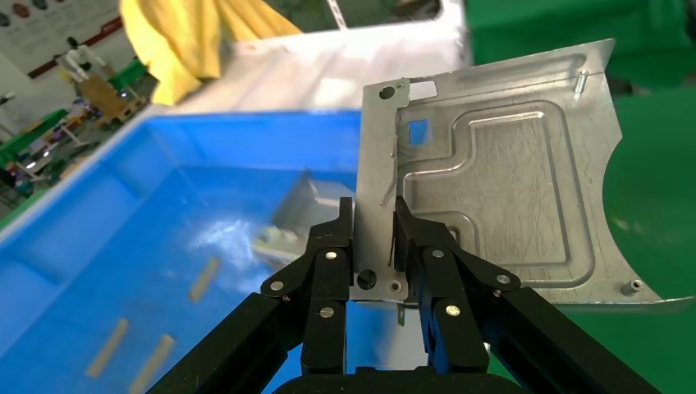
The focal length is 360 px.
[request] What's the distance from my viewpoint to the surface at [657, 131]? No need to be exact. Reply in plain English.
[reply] From the lens, the surface at [657, 131] is about 64 centimeters away.
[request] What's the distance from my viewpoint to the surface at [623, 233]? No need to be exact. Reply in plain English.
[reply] From the lens, the surface at [623, 233] is about 53 centimeters away.
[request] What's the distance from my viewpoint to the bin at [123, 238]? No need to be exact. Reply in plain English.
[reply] From the lens, the bin at [123, 238] is about 39 centimeters away.
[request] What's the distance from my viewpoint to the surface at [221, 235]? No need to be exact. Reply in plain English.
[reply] From the lens, the surface at [221, 235] is about 37 centimeters away.
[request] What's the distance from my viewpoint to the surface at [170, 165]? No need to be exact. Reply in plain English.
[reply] From the lens, the surface at [170, 165] is about 46 centimeters away.
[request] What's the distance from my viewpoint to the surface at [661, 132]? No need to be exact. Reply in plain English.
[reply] From the lens, the surface at [661, 132] is about 63 centimeters away.
